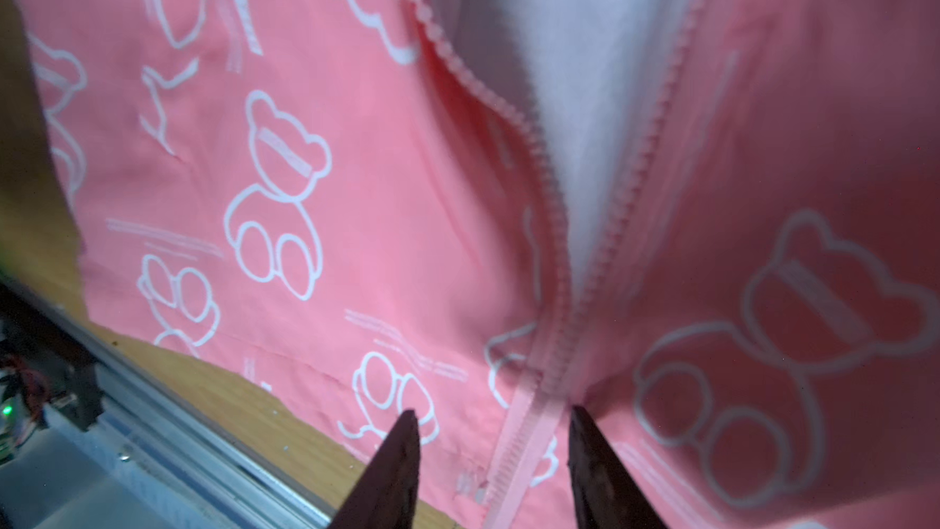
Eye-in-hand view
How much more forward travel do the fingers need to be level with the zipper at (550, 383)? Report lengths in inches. 0.3 inches
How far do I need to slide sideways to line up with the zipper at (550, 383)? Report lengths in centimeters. right 1.9 centimeters
